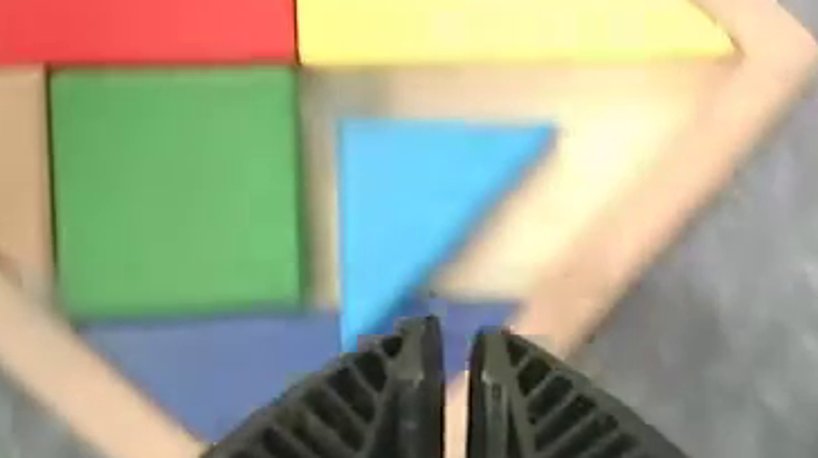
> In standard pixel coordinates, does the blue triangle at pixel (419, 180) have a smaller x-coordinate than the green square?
No.
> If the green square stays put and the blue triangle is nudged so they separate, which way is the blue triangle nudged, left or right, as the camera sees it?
Right.
